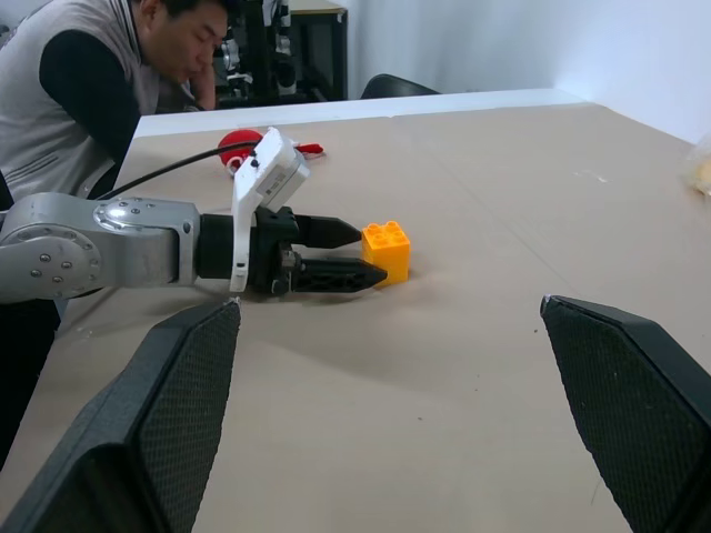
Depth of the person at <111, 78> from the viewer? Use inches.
32.3

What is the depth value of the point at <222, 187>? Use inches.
19.2

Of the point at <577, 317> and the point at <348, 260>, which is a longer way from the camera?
point at <348, 260>

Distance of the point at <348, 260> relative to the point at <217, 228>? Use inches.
3.7

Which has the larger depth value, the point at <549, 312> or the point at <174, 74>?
point at <174, 74>

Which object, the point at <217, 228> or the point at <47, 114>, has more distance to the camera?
point at <47, 114>

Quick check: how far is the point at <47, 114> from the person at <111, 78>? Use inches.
6.0

